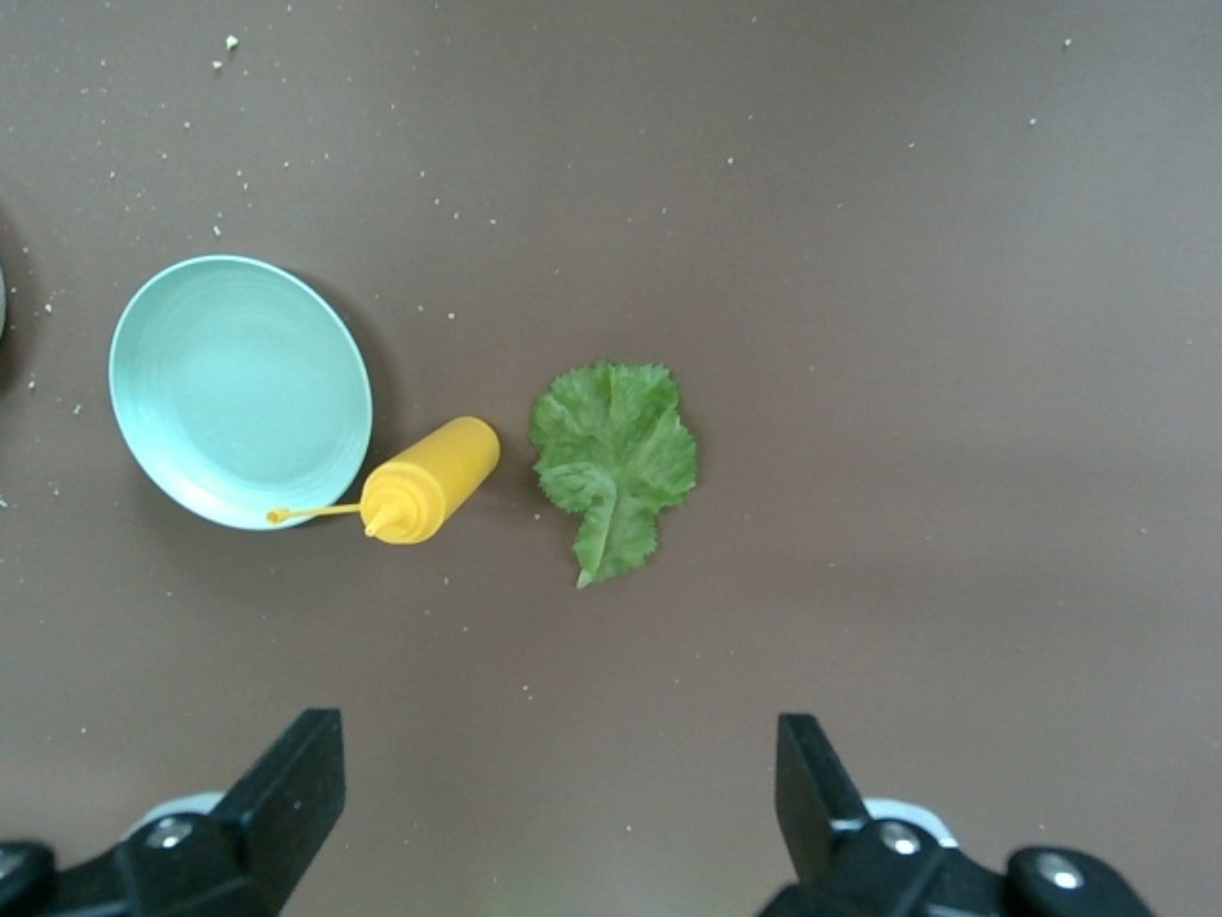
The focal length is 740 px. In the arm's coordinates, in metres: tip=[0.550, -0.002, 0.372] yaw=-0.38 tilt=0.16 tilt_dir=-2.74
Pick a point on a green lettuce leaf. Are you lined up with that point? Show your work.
Green lettuce leaf: pixel (613, 440)
Spot straight below the gripper: (652, 430)
Gap right in the picture ≈ -0.027 m
Gap up in the picture ≈ -0.007 m
Picture right, in the arm's axes = (cos(yaw), sin(yaw)) = (cos(-0.38), sin(-0.38)) = (0.929, -0.371)
Picture up, in the arm's axes = (-sin(yaw), cos(yaw)) = (0.371, 0.929)
Move = gap right * picture right + gap up * picture up = -0.027 * (0.929, -0.371) + (-0.007) * (0.371, 0.929) = (-0.028, 0.004) m
Goal = tip + move = (0.550, -0.002) + (-0.028, 0.004) = (0.522, 0.002) m
Length of the move = sqrt((-0.028)^2 + 0.004^2) = 0.028 m
Lined up (within 0.02 m)? 0.028 >= 0.02, so no
